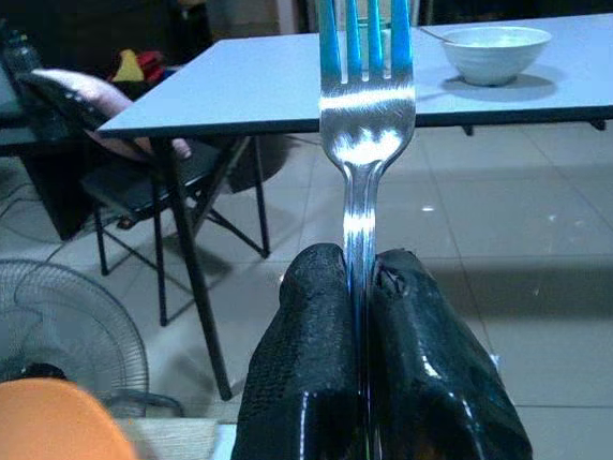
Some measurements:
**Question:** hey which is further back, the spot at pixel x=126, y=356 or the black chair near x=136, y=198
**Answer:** The black chair near x=136, y=198

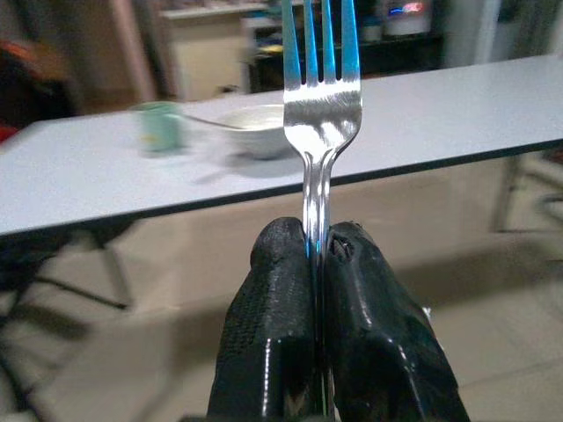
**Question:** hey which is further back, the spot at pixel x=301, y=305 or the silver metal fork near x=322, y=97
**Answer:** The silver metal fork near x=322, y=97

